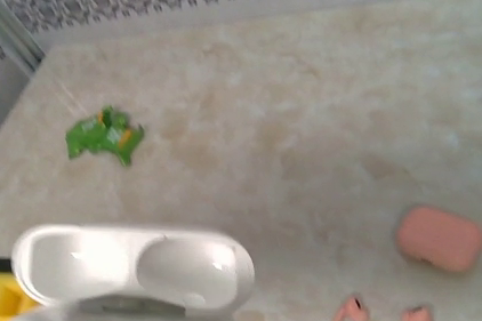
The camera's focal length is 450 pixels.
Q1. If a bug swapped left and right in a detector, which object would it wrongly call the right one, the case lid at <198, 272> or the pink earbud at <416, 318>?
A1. the case lid

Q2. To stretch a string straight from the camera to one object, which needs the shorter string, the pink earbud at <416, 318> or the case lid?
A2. the case lid

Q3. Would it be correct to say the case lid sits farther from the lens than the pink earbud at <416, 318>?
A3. no

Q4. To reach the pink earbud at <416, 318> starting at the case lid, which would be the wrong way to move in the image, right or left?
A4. left

